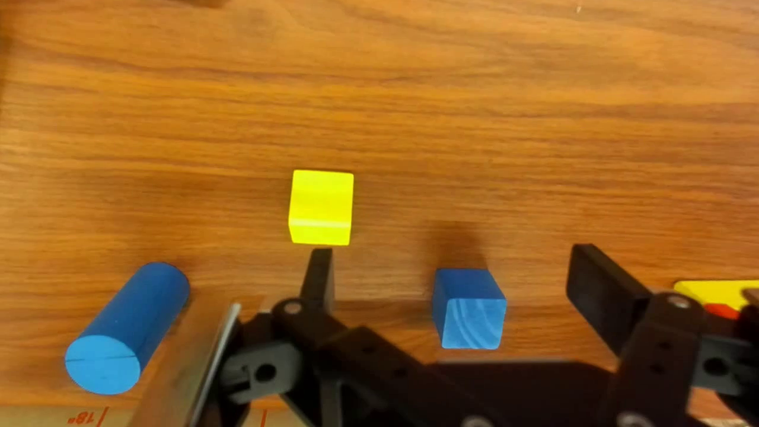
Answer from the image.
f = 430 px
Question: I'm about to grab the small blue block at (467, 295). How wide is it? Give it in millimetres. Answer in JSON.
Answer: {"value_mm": 38}

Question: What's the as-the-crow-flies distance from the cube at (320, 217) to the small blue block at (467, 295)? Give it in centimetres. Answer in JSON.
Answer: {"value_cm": 8.1}

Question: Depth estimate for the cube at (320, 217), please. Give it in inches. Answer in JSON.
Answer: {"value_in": 7.9}

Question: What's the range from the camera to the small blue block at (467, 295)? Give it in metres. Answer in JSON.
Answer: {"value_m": 0.212}

